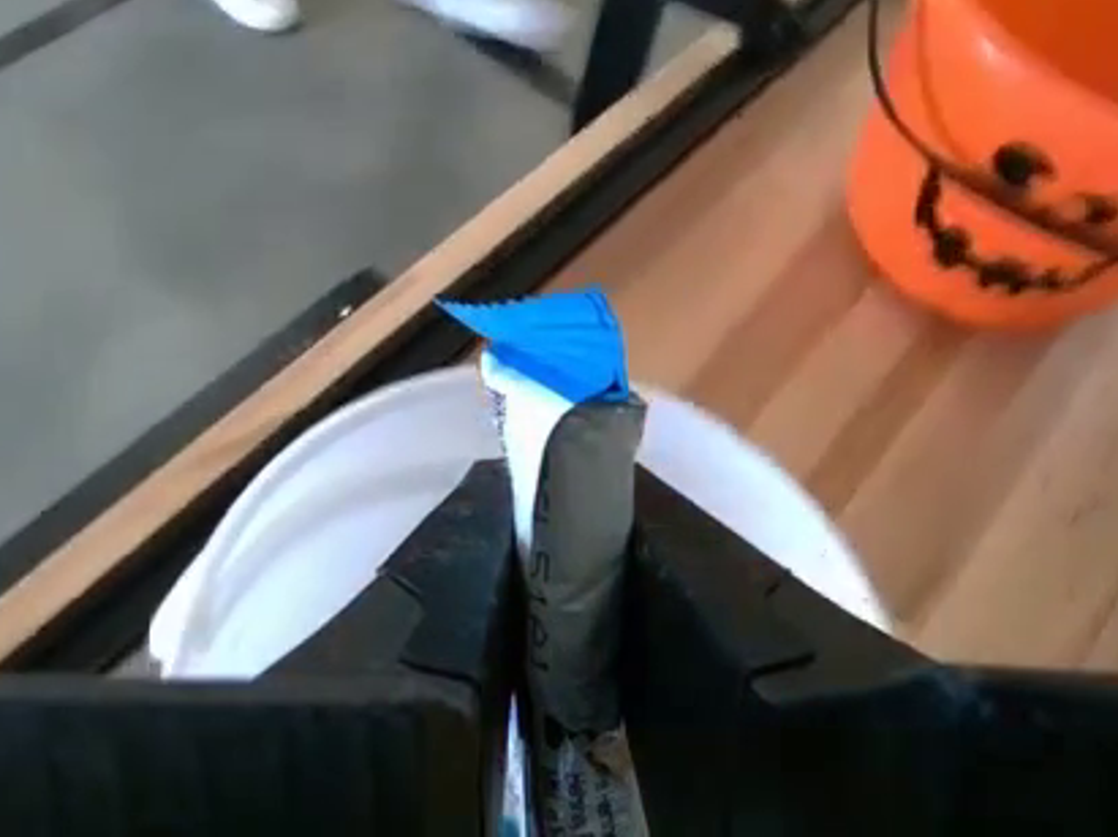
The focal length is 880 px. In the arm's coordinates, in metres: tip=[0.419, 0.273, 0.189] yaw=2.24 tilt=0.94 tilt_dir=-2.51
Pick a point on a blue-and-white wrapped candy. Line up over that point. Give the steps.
Blue-and-white wrapped candy: at (550, 362)
Spot straight below the gripper: (563, 508)
Offset right in the image ~ -0.005 m
Offset up in the image ~ 0.002 m
Image right, in the arm's axes = (cos(yaw), sin(yaw)) = (cos(2.24), sin(2.24)) = (-0.620, 0.784)
Image up, in the arm's axes = (-sin(yaw), cos(yaw)) = (-0.784, -0.620)
Move = offset right * image right + offset up * image up = -0.005 * (-0.620, 0.784) + 0.002 * (-0.784, -0.620) = (0.002, -0.005) m
Goal = tip + move = (0.419, 0.273) + (0.002, -0.005) = (0.421, 0.268) m
Distance to move = sqrt(0.002**2 + (-0.005)**2) = 0.005 m
Lined up before the move (within 0.02 m)? 0.005 < 0.02, so yes
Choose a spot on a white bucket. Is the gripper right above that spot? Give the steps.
White bucket: at (286, 539)
Spot straight below the gripper: (563, 508)
Offset right in the image ~ -0.052 m
Offset up in the image ~ 0.033 m (as if seen from straight overhead; perspective puts the point's pixel below the landing spot)
Image right, in the arm's axes = (cos(yaw), sin(yaw)) = (cos(2.24), sin(2.24)) = (-0.620, 0.784)
Image up, in the arm's axes = (-sin(yaw), cos(yaw)) = (-0.784, -0.620)
Move = offset right * image right + offset up * image up = -0.052 * (-0.620, 0.784) + 0.033 * (-0.784, -0.620) = (0.006, -0.061) m
Goal = tip + move = (0.419, 0.273) + (0.006, -0.061) = (0.425, 0.212) m
Distance to move = sqrt(0.006**2 + (-0.061)**2) = 0.061 m
Lined up (within 0.02 m)? 0.061 >= 0.02, so no
